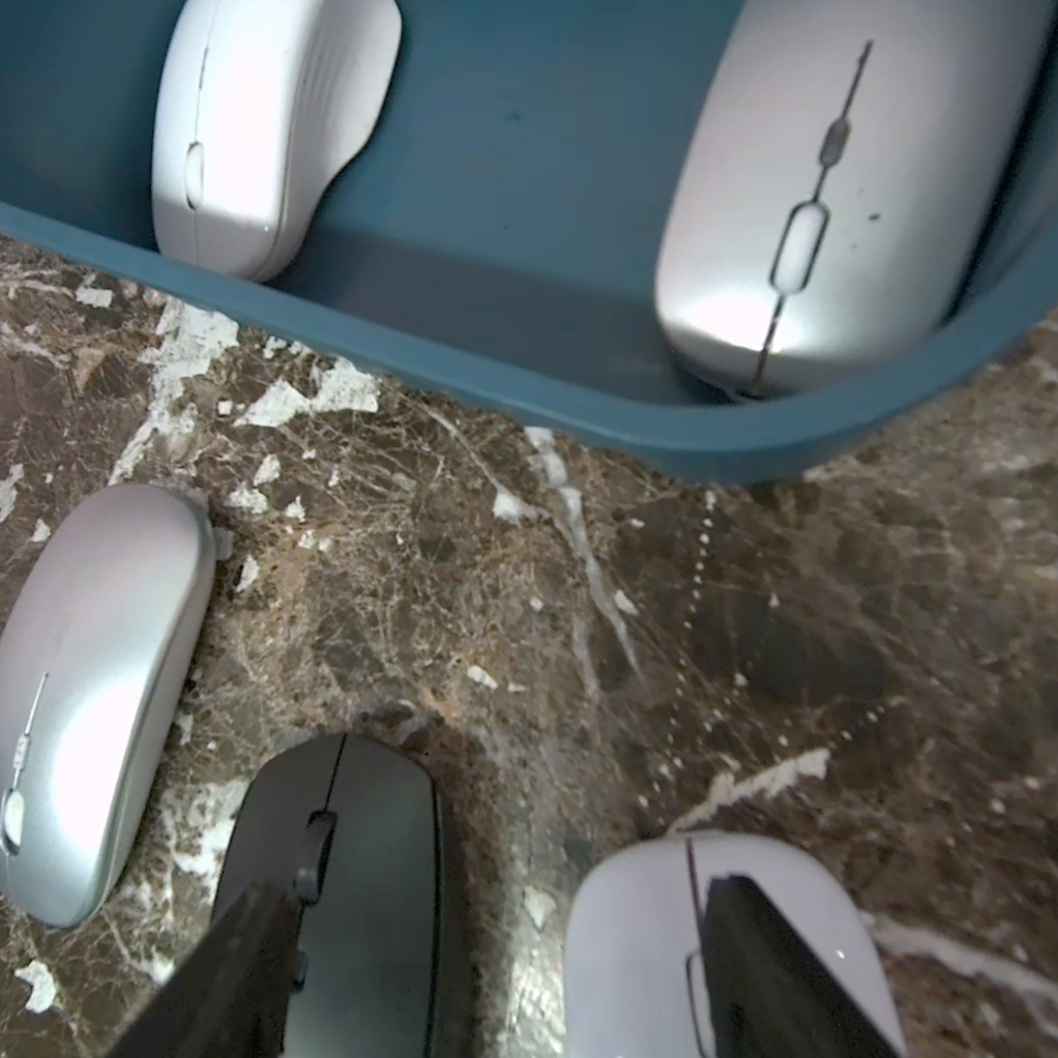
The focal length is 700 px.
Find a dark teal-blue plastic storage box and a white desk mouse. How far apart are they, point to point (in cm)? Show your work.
Dark teal-blue plastic storage box: at (470, 275), depth ≈ 18.5 cm
White desk mouse: at (284, 42), depth ≈ 18.4 cm
Offset across the image ≈ 7.6 cm
Depth offset = 18.5 - 18.4 = 0.1 cm
Total distance = √(offset across the image² + depth offset²) = √(7.6² + 0.1²) = 7.6 cm
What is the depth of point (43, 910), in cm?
18.3
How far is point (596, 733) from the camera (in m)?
0.15
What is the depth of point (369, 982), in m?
0.14
